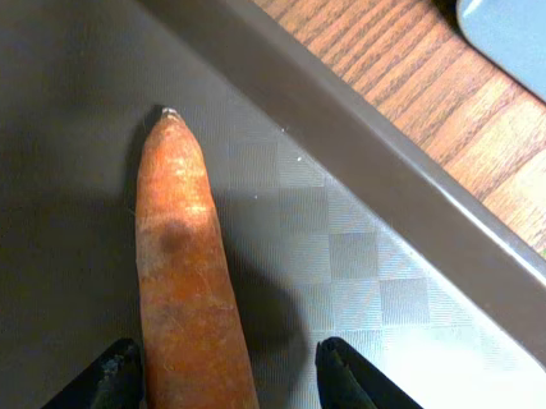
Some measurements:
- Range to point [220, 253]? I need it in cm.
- around 9.6 centimeters
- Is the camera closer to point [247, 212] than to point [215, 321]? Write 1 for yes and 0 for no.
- 0
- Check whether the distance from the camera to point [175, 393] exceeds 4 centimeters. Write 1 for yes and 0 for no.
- 1
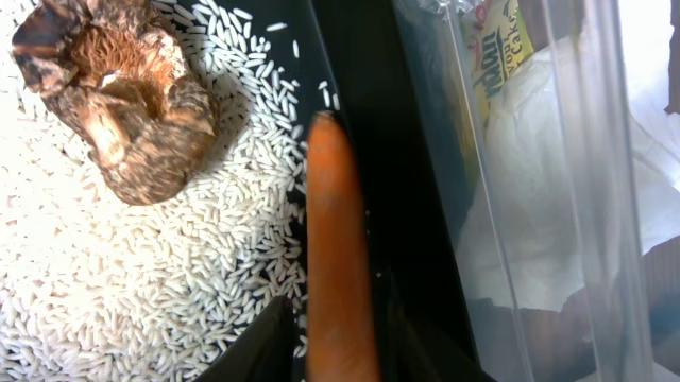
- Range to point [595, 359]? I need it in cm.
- around 19.5 centimeters
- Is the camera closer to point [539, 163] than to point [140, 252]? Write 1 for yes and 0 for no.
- 0
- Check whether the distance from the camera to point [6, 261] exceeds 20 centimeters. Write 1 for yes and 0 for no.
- 0
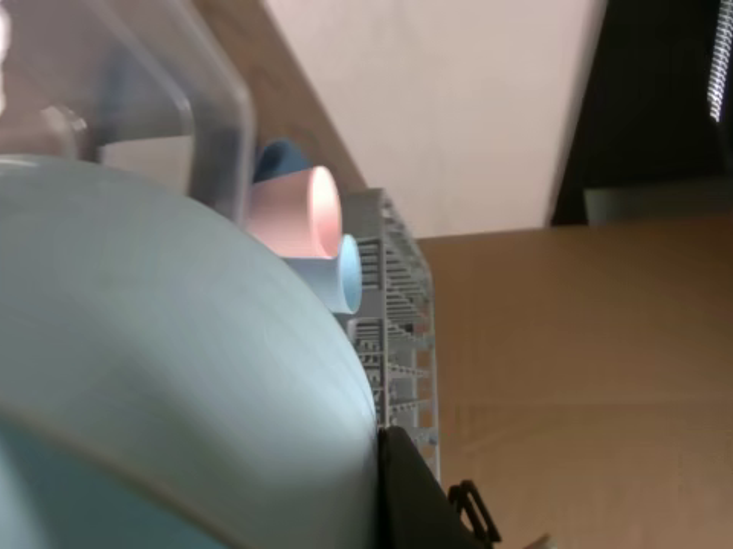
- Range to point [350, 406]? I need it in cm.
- around 8.1 centimeters
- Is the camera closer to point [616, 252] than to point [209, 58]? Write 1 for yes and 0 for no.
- 0
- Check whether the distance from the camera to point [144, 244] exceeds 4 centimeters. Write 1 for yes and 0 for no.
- 1
